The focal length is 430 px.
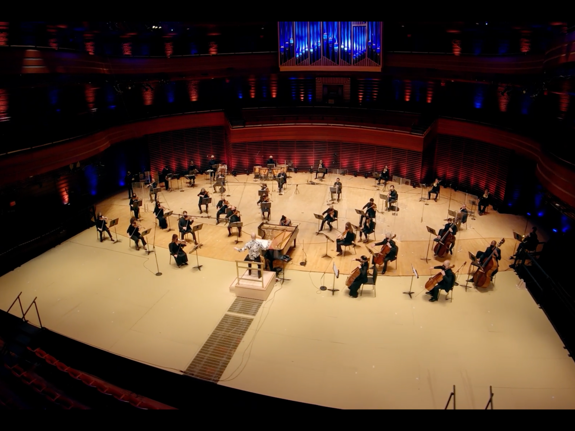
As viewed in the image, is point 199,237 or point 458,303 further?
point 199,237

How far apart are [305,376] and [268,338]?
1403mm

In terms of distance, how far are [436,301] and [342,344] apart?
9.97ft

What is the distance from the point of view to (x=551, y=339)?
943cm

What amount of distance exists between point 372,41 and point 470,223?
31.1ft

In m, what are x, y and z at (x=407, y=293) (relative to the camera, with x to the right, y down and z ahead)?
(3.16, 2.06, 11.16)

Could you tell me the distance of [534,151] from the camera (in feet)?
47.3

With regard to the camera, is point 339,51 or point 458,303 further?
point 339,51

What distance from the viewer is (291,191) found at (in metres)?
19.5

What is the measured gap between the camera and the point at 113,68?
18733 mm

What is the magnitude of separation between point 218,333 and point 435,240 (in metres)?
7.20

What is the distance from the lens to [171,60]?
20.3 metres

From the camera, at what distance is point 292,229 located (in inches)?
527

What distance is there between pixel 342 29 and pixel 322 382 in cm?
1638

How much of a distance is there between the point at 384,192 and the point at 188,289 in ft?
35.8

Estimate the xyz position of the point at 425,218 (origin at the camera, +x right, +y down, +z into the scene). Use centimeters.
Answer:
(528, 12, 1623)

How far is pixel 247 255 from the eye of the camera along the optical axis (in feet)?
39.6

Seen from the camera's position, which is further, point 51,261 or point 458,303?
point 51,261

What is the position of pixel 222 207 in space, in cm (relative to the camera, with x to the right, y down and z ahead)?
(-238, -29, 1581)

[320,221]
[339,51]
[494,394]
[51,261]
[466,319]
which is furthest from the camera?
[339,51]

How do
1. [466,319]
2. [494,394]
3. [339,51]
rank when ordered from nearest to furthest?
[494,394], [466,319], [339,51]

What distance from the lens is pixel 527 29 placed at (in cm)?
1614

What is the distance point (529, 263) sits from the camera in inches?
481
